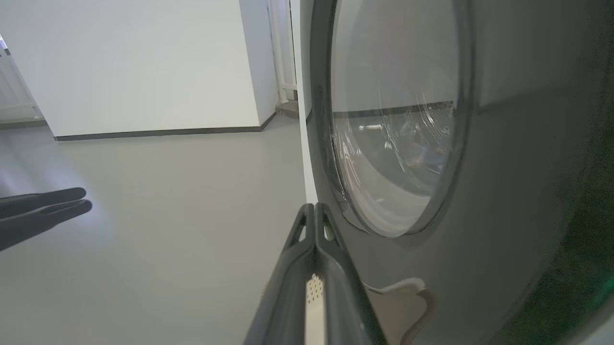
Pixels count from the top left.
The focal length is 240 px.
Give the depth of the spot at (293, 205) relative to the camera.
Maybe 851mm.
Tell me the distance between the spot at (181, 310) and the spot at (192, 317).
Close to 38mm.
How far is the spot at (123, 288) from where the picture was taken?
594mm, roughly.
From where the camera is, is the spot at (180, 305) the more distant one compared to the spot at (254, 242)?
No.
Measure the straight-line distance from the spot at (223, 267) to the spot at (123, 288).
Best guess: 253mm.
